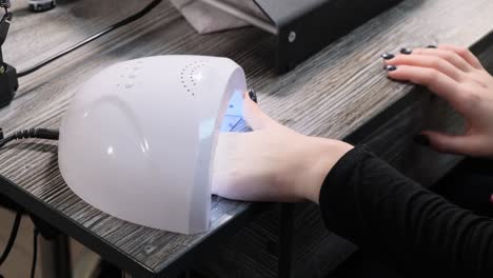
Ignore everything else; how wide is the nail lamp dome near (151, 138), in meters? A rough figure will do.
0.18
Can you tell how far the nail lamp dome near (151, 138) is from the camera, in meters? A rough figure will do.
1.02
